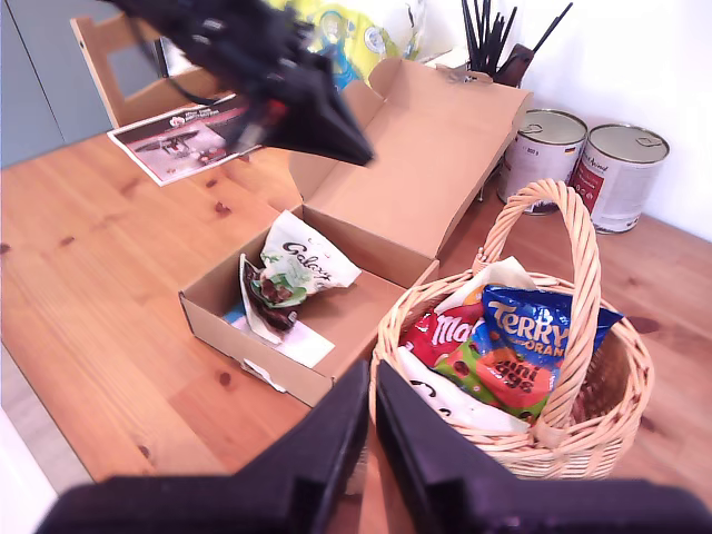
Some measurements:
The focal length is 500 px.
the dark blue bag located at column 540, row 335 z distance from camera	42 centimeters
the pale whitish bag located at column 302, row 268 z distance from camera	59 centimeters
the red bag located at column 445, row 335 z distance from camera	46 centimeters
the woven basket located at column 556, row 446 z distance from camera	35 centimeters
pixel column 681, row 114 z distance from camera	65 centimeters
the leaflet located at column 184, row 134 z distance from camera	91 centimeters
